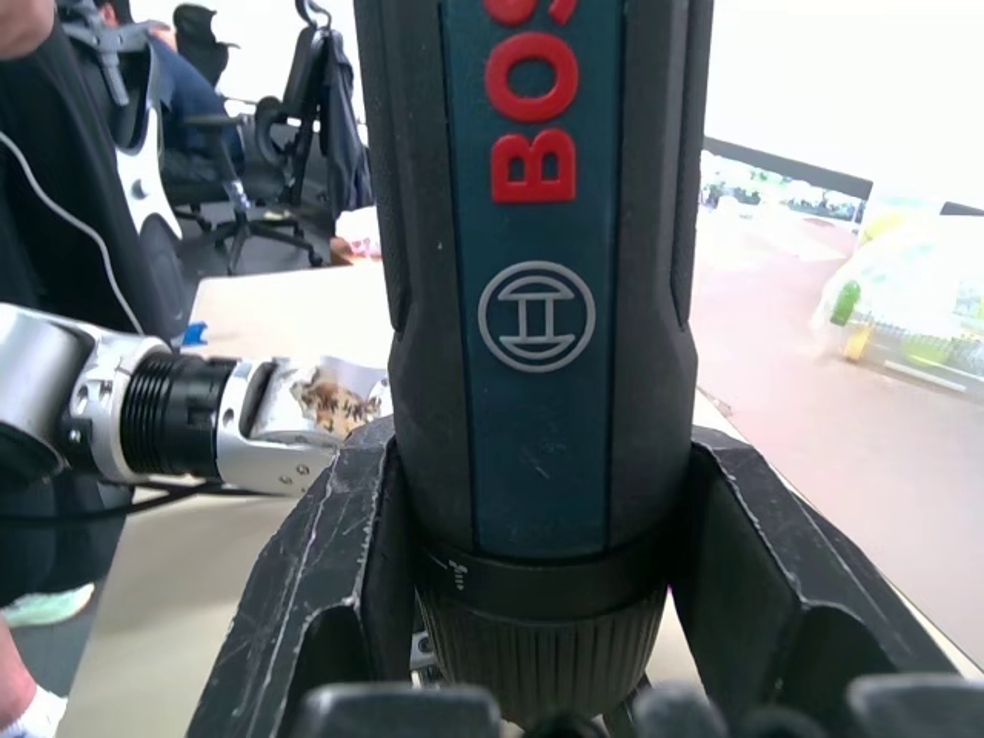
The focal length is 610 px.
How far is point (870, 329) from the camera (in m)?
0.491
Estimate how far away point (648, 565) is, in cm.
7.5
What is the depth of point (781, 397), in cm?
44.9
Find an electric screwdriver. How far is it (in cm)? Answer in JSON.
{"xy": [538, 123], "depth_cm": 5.7}
